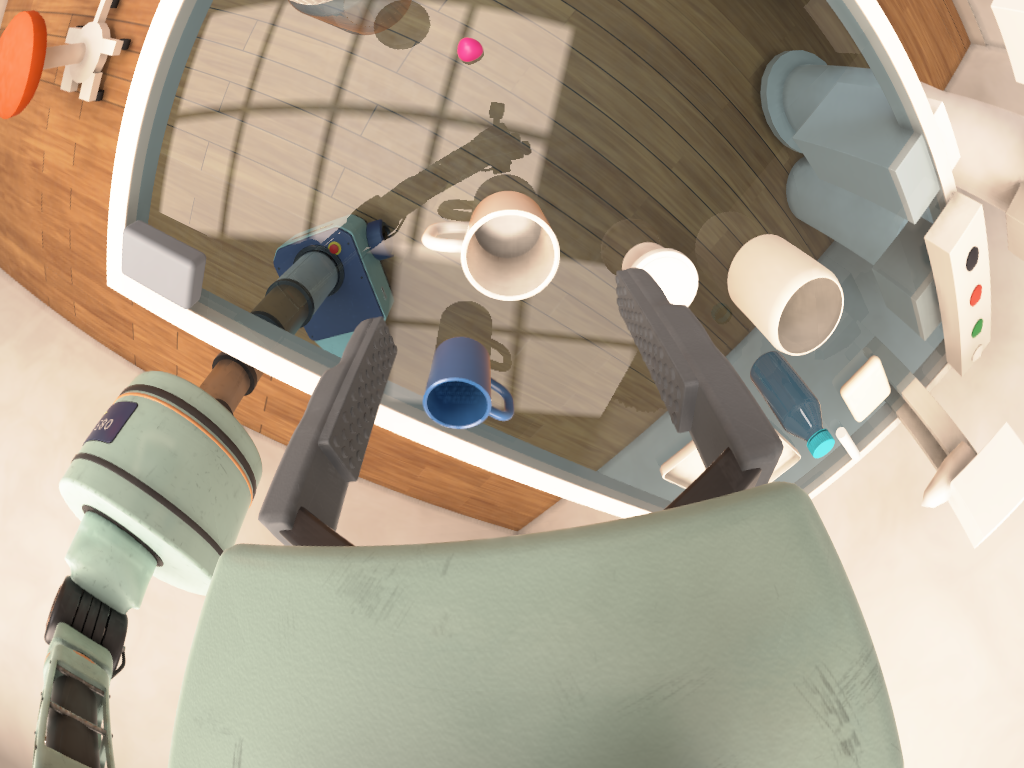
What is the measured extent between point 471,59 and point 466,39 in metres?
0.019

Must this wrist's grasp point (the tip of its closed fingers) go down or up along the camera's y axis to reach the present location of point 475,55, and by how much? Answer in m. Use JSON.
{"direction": "up", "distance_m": 0.244}

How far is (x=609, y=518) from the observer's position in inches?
79.59

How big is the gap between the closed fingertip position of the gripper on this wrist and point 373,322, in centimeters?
4.4

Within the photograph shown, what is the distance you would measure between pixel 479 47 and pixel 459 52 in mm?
17

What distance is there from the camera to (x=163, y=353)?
63.46 inches

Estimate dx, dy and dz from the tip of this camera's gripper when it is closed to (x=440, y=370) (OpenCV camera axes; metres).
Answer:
(-0.068, 0.012, 0.255)

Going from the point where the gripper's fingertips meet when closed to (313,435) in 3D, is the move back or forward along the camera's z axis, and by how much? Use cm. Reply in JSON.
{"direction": "back", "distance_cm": 4.6}

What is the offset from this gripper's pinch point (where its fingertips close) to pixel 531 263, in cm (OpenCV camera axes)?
(2.2, -8.4, 21.3)

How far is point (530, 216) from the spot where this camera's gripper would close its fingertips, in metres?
0.167

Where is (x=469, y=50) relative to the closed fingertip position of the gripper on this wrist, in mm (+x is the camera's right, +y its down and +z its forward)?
(-30, -244, 102)

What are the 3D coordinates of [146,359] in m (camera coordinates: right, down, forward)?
(-2.195, -0.147, 1.625)

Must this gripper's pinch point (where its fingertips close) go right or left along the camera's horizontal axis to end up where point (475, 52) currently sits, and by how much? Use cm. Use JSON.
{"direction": "left", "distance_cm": 2.6}

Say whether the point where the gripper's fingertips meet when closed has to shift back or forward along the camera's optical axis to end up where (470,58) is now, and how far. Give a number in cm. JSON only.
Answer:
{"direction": "forward", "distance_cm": 11.0}

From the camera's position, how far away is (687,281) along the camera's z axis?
34.1 cm

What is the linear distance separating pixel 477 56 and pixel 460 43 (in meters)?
0.019

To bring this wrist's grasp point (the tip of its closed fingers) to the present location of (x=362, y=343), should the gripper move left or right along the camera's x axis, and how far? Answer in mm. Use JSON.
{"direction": "left", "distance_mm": 44}

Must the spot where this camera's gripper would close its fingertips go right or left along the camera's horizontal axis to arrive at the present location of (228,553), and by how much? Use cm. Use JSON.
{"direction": "left", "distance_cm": 4.0}

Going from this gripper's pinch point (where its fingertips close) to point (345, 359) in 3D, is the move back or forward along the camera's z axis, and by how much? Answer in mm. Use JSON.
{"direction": "back", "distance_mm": 20}

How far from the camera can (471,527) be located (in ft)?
8.282
